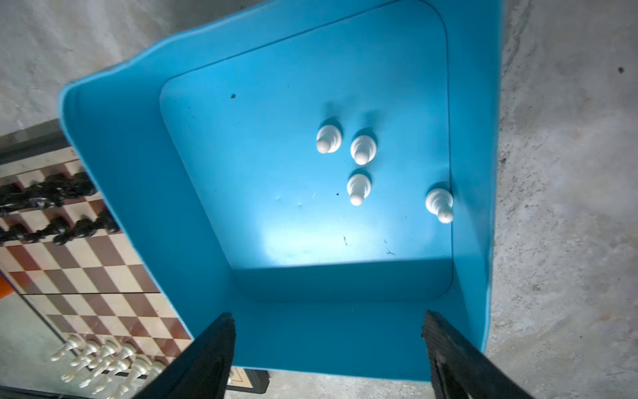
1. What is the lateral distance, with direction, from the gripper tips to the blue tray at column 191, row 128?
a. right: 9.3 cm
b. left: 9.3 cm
b.
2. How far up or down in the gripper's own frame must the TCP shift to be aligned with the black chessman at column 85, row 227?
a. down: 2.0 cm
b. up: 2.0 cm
a.
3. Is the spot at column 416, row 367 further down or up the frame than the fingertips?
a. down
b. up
a.
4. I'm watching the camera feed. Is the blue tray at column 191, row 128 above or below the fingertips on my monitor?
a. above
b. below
a.
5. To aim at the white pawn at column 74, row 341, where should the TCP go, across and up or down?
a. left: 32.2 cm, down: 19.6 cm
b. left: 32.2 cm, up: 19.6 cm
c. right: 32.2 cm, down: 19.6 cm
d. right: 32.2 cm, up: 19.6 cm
a.
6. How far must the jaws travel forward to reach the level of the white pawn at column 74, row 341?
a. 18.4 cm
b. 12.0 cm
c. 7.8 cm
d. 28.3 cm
b.
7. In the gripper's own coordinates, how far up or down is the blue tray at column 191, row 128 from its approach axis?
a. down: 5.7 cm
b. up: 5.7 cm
b.
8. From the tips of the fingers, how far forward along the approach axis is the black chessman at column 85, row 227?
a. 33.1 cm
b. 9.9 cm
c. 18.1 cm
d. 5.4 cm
b.
